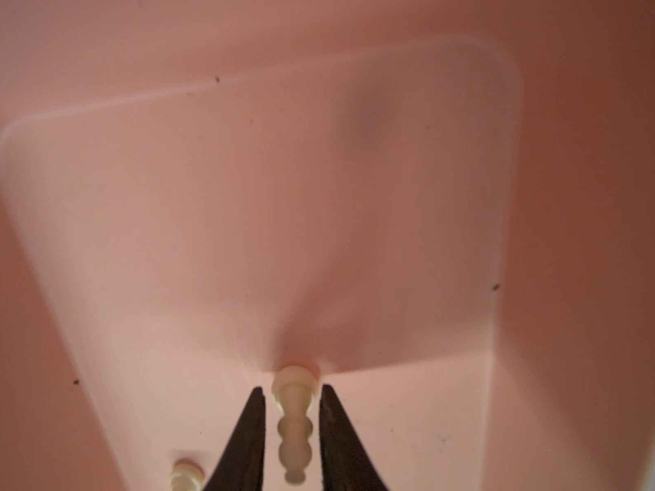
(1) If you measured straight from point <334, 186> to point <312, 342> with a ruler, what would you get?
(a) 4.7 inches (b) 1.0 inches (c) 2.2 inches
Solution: (c)
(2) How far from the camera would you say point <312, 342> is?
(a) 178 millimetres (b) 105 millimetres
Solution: (b)
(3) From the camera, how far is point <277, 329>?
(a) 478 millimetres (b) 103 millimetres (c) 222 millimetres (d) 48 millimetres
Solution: (b)
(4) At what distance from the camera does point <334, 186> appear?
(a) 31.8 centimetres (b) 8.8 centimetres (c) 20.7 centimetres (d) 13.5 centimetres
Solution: (b)
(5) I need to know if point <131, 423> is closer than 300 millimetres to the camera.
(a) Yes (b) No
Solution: (a)
